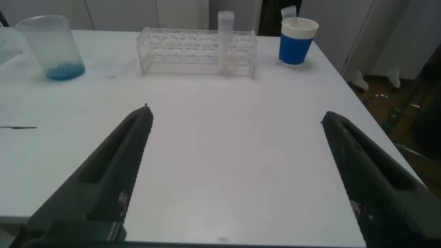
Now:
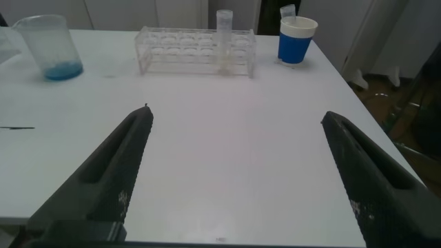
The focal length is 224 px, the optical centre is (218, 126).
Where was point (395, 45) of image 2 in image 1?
[396, 47]
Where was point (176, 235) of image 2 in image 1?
[177, 234]
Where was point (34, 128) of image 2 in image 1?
[36, 128]
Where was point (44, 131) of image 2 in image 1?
[46, 131]
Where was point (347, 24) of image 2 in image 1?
[348, 25]
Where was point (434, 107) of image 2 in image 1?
[434, 108]
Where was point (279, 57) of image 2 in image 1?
[280, 58]
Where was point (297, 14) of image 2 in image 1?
[298, 15]
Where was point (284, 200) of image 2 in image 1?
[284, 201]
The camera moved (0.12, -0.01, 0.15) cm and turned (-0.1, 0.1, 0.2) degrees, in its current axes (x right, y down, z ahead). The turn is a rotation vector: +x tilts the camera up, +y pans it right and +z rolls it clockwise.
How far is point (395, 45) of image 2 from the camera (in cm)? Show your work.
Same point in image 1: (396, 47)
Lens distortion: small
With the camera's turn undone = (396, 47) rotated by (0.1, -0.1, -0.2) degrees = (395, 46)
Shift in y = 46 - 45 = 1 px, too small to triangulate
Estimated depth ≈ 167.6 cm
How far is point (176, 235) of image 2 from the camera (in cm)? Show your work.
Same point in image 1: (177, 234)
Lens distortion: small
With the camera's turn undone = (177, 234) rotated by (0.1, -0.1, -0.2) degrees = (177, 234)
Shift in x = 177 - 176 = 1 px, too small to triangulate
Estimated depth ≈ 23.6 cm
